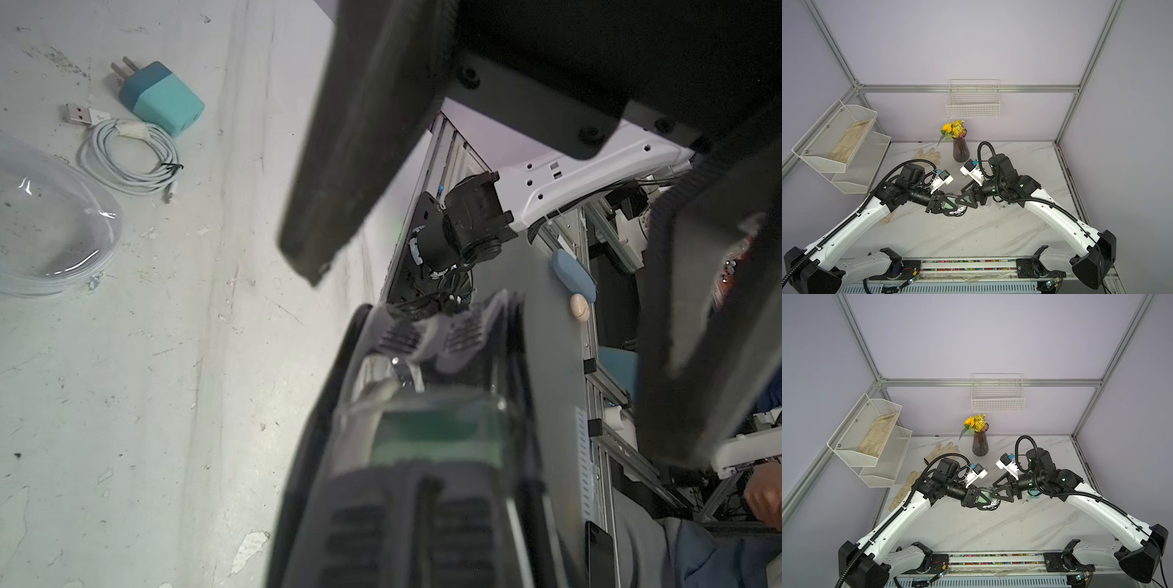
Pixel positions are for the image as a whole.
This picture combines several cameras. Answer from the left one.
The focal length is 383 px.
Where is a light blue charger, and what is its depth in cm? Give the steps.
Pixel: (162, 98)
Endpoints: (141, 120), (179, 80)
Size in the image = √((179 - 141)² + (120 - 80)²) = 55 px
Actual size ≈ 4.5 cm
Depth = focal length × actual size / size in the image = 383 × 4.5 / 55 = 31.3 cm
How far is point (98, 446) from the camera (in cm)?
23.9
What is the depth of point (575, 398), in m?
0.733
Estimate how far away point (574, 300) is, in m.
0.863
